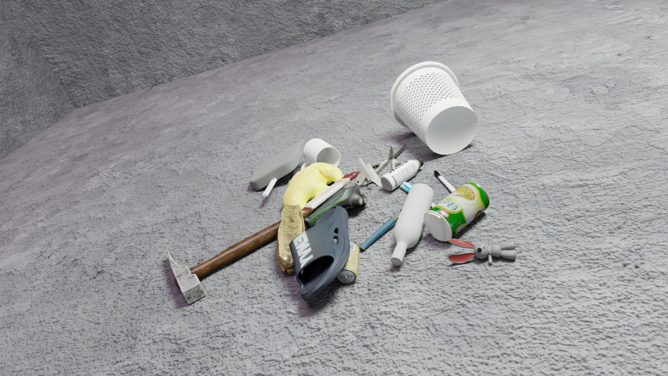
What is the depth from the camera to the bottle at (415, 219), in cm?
93.5
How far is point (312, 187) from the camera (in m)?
1.145
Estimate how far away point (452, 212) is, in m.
0.888
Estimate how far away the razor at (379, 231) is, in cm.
98.2
